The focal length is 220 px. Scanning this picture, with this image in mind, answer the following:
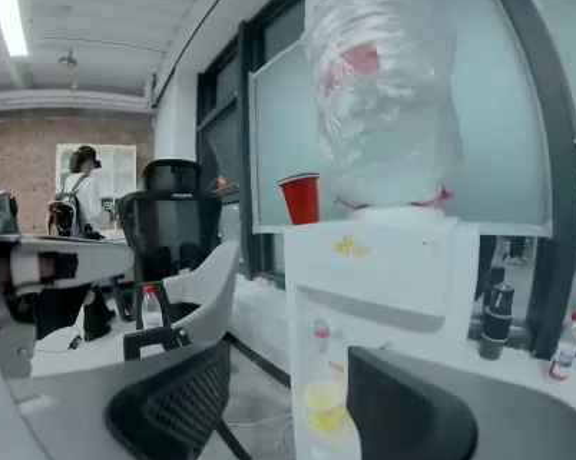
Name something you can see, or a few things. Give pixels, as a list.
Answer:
- yellow cup (325, 403)

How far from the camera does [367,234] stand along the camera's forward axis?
27.1 cm

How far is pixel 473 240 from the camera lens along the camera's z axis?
7.34 inches

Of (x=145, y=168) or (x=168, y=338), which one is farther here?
(x=145, y=168)

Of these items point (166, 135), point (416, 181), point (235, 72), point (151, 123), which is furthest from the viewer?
point (151, 123)

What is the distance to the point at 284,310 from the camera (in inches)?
42.78

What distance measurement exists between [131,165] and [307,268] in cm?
307.2

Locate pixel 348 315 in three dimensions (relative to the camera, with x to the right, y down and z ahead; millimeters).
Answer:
(102, 144, 338)

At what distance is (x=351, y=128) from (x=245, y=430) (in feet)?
3.586

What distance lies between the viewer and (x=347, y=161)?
1.111 ft

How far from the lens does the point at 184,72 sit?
79.70 inches

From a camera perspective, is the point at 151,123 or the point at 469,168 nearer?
the point at 469,168

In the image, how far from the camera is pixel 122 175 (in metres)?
2.358

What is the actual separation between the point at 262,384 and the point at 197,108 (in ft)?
8.640

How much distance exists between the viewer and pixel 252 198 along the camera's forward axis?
5.200 ft

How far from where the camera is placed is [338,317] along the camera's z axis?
0.353m

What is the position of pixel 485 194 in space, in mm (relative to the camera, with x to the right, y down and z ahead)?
(722, -141, 627)

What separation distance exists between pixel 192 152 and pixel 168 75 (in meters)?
1.113
